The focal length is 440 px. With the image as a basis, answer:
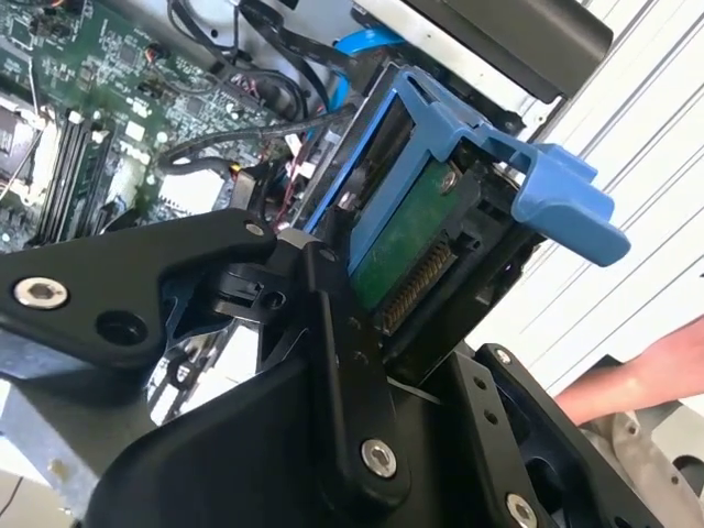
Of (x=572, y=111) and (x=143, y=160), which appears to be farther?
(x=143, y=160)

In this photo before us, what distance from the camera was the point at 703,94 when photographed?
1.074 ft

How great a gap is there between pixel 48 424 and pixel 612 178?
1.359ft

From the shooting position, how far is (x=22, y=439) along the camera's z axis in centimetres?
6.4

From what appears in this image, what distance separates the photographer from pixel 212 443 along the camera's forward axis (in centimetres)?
6.3

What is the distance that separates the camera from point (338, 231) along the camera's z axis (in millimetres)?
140

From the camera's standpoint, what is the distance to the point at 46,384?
0.064 metres

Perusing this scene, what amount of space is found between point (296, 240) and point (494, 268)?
56 millimetres

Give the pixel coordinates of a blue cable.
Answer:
[366,43]

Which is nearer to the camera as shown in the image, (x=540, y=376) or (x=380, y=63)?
(x=380, y=63)

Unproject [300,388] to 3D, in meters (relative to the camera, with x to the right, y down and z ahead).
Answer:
(-0.009, 0.023, 0.080)

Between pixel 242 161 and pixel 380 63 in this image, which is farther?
pixel 242 161

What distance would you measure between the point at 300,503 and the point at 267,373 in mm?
25

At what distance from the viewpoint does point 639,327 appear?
440mm

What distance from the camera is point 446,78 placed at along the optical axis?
200mm

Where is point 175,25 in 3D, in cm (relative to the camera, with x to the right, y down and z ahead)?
(-13.5, -18.3, 33.4)

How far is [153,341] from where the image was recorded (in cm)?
6.8
